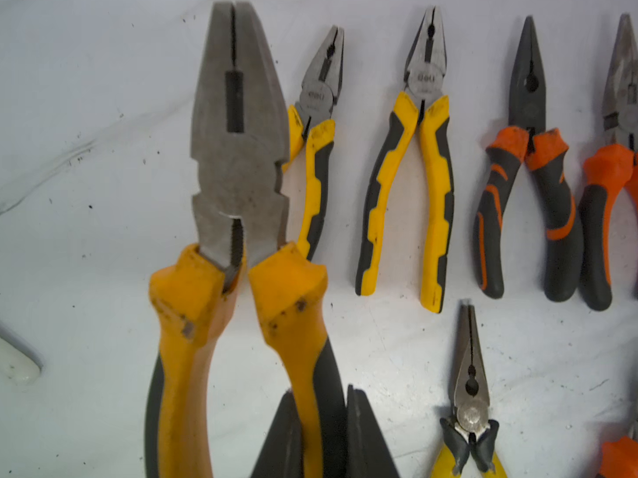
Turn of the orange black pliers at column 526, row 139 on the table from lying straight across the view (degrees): 86 deg
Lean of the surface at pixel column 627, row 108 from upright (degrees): 88 deg
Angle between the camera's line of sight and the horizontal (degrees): 87 deg
